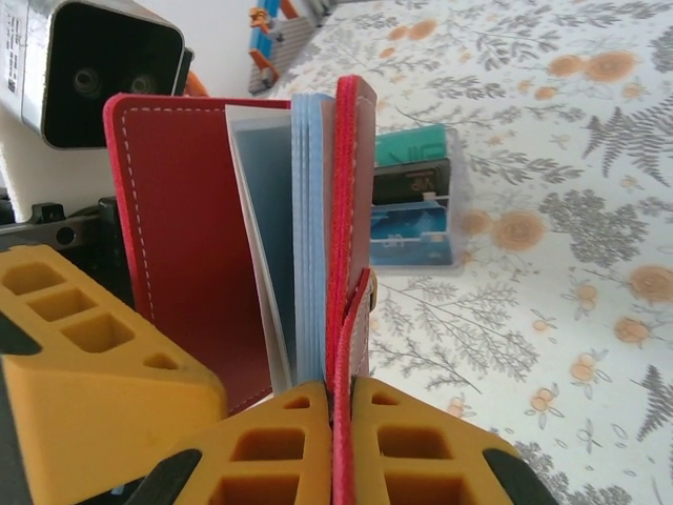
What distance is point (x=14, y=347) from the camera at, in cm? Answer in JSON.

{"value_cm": 8}

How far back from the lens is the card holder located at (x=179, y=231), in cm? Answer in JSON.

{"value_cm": 12}

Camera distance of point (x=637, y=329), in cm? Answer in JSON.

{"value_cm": 29}

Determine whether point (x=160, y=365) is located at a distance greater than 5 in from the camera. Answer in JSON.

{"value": false}

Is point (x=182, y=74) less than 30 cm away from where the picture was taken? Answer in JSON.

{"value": true}

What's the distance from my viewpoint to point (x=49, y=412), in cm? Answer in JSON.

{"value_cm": 8}

